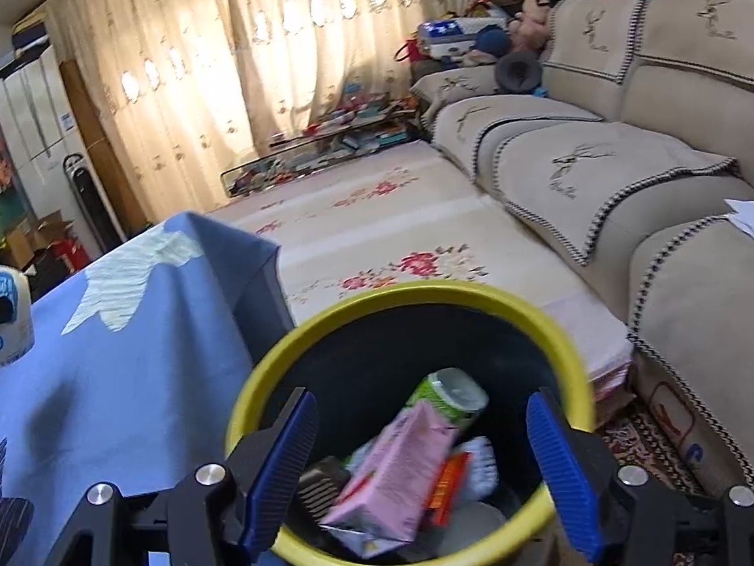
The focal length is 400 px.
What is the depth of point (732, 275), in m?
0.52
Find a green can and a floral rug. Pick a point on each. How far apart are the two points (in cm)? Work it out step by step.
Green can: pixel (451, 391), depth ≈ 32.5 cm
Floral rug: pixel (393, 233), depth ≈ 147.2 cm
Difference in the image plane ≈ 33.3 cm
Depth difference = 147.2 - 32.5 = 114.7 cm
Distance = √(difference in the image plane² + depth difference²) = √(33.3² + 114.7²) = 119.4 cm
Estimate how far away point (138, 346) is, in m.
0.27
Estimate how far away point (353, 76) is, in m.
2.48
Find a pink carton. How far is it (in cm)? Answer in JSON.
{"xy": [389, 479], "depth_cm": 22.9}
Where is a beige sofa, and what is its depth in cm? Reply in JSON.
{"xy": [718, 233], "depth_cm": 59.6}
